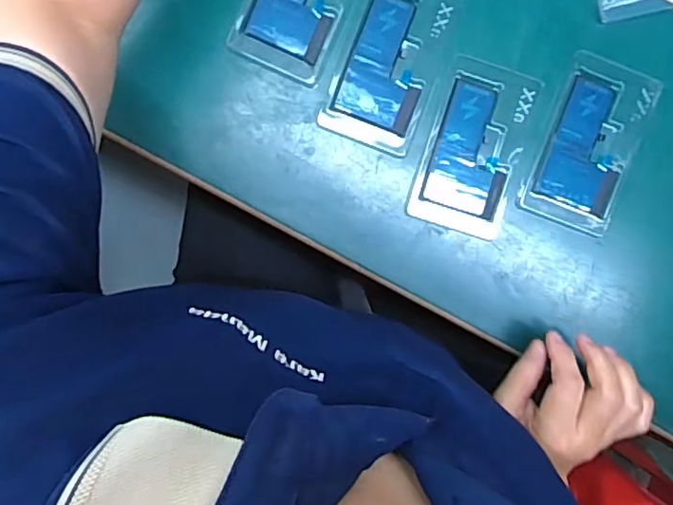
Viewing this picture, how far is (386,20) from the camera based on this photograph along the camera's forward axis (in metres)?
0.451

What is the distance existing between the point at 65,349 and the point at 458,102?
342 millimetres

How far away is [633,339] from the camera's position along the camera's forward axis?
47.0 cm

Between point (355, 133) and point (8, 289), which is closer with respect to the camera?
point (8, 289)

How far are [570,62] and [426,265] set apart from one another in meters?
0.192

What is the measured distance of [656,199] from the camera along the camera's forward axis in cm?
46.1

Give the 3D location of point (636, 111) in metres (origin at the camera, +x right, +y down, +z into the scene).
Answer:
(0.231, -0.108, 0.449)

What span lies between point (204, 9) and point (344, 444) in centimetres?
35.3

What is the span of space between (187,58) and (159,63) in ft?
0.072

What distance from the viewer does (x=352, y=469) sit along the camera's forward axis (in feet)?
0.799

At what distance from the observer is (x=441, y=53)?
0.452 meters

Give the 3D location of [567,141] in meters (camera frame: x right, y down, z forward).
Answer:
(0.178, -0.085, 0.453)

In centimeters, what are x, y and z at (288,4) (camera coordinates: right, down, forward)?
(-3.6, -18.7, 45.3)

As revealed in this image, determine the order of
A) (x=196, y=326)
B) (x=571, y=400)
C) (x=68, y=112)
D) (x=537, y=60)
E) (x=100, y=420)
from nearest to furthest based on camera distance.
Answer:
(x=100, y=420) → (x=196, y=326) → (x=68, y=112) → (x=571, y=400) → (x=537, y=60)

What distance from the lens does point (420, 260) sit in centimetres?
47.0

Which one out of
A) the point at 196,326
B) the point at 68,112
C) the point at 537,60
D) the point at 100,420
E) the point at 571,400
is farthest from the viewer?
the point at 537,60

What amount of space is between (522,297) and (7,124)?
1.192ft

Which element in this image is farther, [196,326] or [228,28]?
[228,28]

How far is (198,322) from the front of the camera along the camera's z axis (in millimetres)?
273

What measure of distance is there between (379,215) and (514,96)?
137mm

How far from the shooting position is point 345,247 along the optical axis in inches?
18.56

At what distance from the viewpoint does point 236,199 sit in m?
0.466
